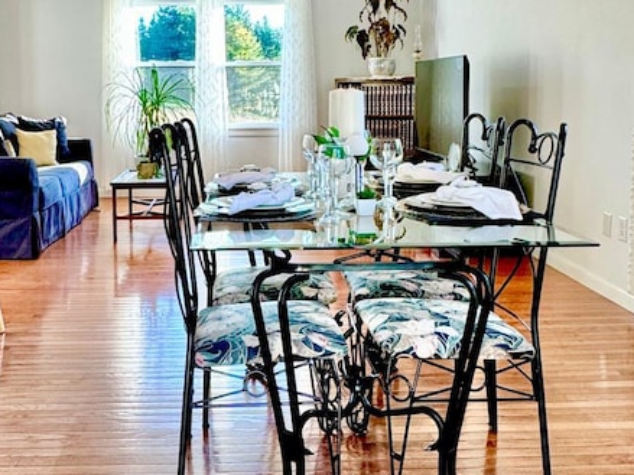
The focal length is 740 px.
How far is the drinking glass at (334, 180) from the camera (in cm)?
227.0
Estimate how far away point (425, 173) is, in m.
2.80
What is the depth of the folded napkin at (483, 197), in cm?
218.6
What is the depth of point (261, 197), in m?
2.27
